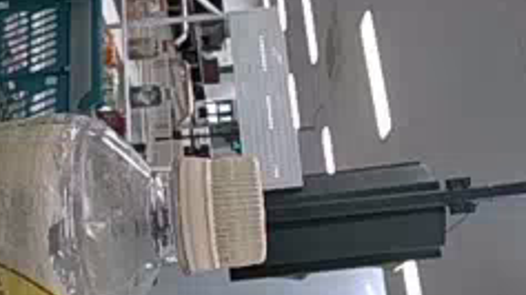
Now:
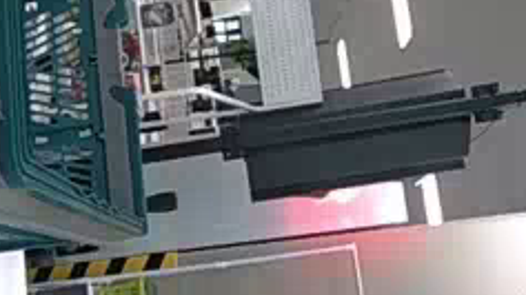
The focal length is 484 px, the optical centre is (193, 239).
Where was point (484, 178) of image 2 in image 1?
[465, 266]
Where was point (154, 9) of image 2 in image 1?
[142, 92]
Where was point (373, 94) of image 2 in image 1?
[355, 181]
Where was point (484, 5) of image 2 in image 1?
[457, 105]
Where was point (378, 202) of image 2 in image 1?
[359, 286]
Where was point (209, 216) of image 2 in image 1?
[189, 292]
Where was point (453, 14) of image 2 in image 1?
[429, 111]
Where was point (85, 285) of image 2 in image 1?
out of view
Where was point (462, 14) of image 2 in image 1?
[437, 111]
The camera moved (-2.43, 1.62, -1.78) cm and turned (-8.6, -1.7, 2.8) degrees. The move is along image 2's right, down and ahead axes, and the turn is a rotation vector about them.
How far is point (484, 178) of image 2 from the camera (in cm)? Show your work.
Same point in image 1: (465, 266)
Lens distortion: small
With the camera's turn undone = (465, 266) rotated by (8.6, 1.7, -2.8) degrees = (485, 179)
Shift in x = 485 − 484 = 1 px, too small to triangulate
Depth ≈ 305.4 cm
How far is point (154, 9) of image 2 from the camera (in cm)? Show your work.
Same point in image 1: (142, 92)
Lens distortion: small
With the camera's turn undone = (142, 92) rotated by (8.6, 1.7, -2.8) degrees = (145, 11)
Shift in x = 145 − 154 = -9 px, too small to triangulate
Depth ≈ 144.5 cm
